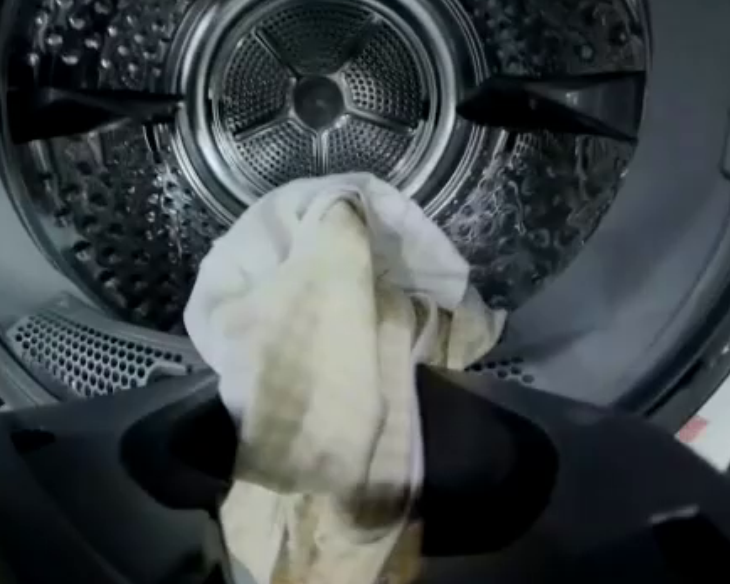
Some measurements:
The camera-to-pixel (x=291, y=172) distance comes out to 41.9cm.
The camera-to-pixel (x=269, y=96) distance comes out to 34.5cm.
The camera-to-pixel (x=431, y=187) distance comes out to 41.7cm.
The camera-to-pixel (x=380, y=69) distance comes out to 33.3cm.
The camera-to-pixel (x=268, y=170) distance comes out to 41.4cm.
